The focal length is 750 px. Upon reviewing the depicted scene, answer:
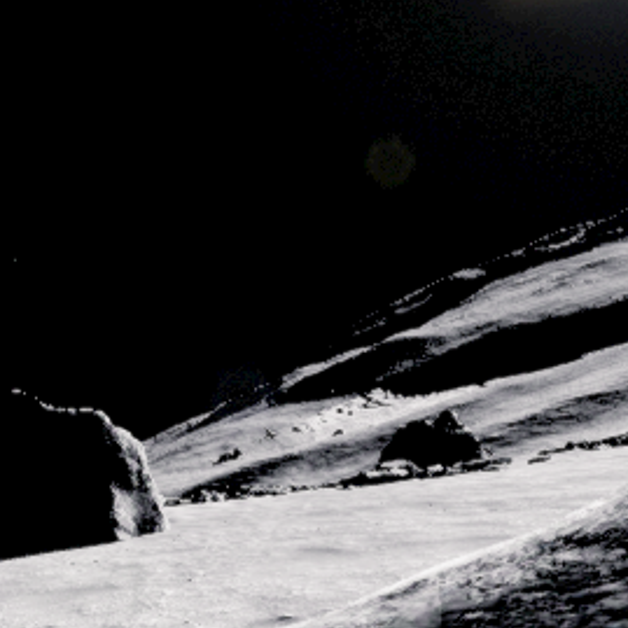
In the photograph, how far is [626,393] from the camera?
61686mm

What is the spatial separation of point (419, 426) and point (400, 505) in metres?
18.2

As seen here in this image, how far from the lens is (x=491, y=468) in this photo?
18.6m

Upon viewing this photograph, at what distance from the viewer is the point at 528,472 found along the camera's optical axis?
50.6ft

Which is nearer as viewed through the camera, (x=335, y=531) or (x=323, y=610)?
(x=323, y=610)

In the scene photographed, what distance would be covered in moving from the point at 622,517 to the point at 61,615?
5784 mm

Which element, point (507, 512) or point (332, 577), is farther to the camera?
point (507, 512)

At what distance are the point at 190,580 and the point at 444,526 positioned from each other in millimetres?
3317

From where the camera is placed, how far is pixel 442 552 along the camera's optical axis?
7840mm

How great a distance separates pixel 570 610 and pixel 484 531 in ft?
21.5

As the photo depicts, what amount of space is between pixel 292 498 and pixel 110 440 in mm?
5801

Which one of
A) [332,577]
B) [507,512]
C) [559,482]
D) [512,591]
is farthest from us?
[559,482]

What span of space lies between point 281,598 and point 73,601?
239 cm

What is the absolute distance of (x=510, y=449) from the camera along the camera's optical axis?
58.7 metres

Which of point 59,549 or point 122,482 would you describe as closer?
point 59,549

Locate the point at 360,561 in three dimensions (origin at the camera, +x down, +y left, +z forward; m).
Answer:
(2.54, -0.50, 7.87)

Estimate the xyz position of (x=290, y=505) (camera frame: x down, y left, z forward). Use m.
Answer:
(3.80, 0.43, 15.14)

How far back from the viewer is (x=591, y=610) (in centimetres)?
251

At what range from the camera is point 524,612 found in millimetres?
2651

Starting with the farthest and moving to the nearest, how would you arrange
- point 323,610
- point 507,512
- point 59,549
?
point 59,549 > point 507,512 > point 323,610

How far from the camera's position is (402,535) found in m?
9.19

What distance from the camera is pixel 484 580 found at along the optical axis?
297cm

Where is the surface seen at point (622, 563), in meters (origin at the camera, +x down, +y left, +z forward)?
(0.89, -1.10, 2.70)
